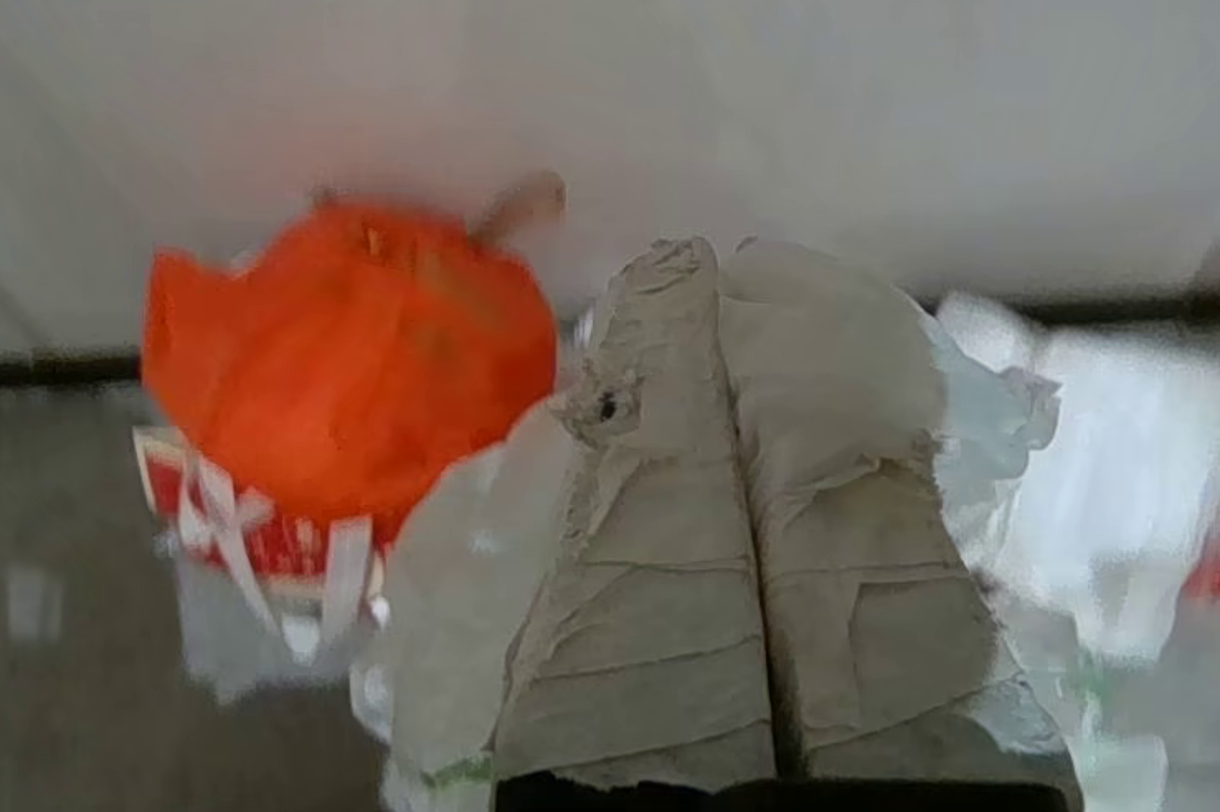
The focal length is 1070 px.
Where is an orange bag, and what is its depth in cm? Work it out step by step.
Pixel: (342, 360)
Edge pixels: (183, 433), (552, 316)
Apparent span = √((552 − 183)² + (433 − 316)²) = 387 px
Real span ≈ 22.8 cm
Depth = focal length × real span ÷ apparent span = 1070 × 22.8 ÷ 387 = 63.0 cm
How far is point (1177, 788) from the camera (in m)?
0.755
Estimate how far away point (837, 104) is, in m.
0.650
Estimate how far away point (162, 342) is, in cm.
60.5
